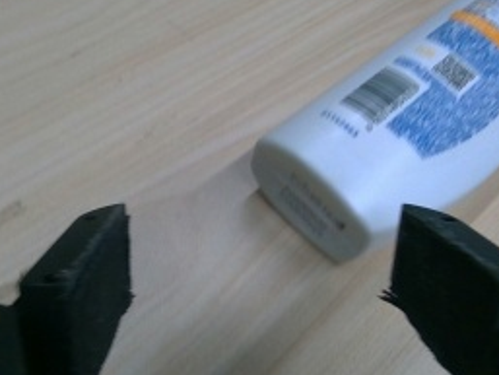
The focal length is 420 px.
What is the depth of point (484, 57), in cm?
15.1
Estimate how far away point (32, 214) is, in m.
0.15
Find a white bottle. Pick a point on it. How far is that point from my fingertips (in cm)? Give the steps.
Where the fingertips would meet: pixel (261, 232), depth ≈ 11.4 cm
White bottle: pixel (406, 135), depth ≈ 13.3 cm
Ahead = object depth - fingertip depth = 13.3 - 11.4 = 1.9 cm
Right of the fingertips ≈ 4.8 cm
Down from the fingertips ≈ -2.9 cm
Total distance = √(ahead² + right² + down²) = √(1.9² + 4.8² + (-2.9)²) = 5.9 cm
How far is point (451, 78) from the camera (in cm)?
14.4
